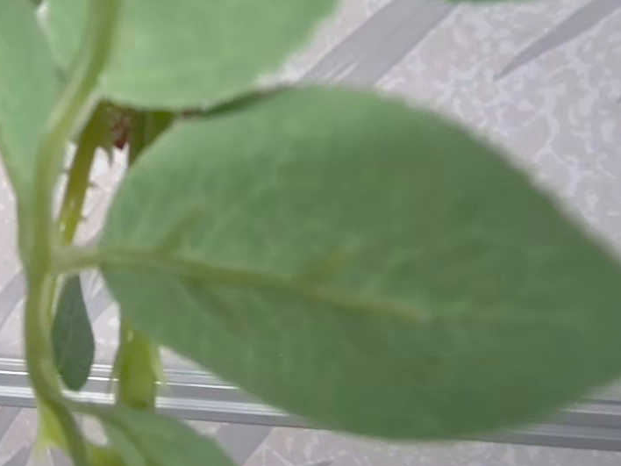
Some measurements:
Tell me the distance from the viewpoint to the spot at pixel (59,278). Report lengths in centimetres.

7.4 centimetres

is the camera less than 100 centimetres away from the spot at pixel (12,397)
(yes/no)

Yes

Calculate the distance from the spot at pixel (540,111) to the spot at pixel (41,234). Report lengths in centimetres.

46.3 centimetres

